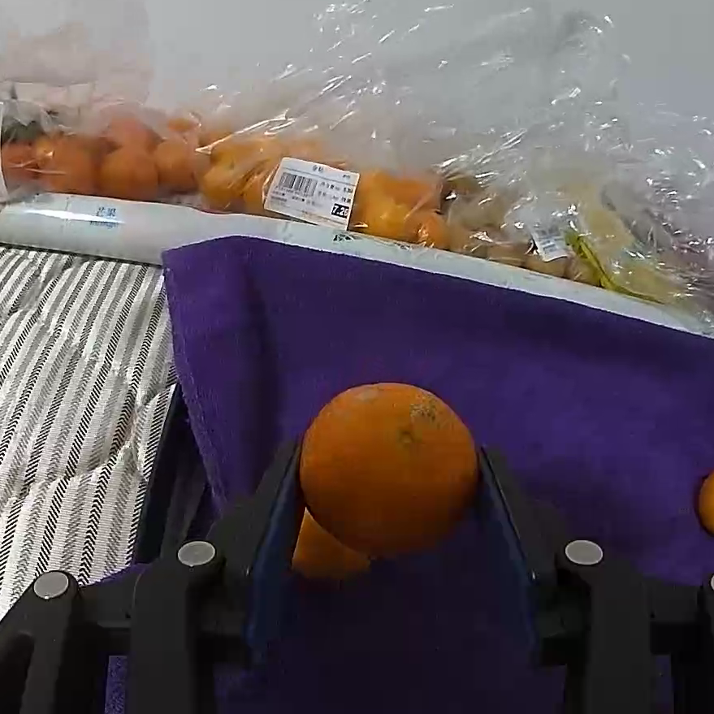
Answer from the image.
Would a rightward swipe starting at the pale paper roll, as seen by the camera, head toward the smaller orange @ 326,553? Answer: yes
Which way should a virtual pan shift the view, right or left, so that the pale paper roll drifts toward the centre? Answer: left
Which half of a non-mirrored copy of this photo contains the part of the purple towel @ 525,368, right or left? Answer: right
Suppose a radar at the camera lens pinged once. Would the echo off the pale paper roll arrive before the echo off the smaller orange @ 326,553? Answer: no
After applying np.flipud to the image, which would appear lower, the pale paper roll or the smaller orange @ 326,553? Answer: the pale paper roll
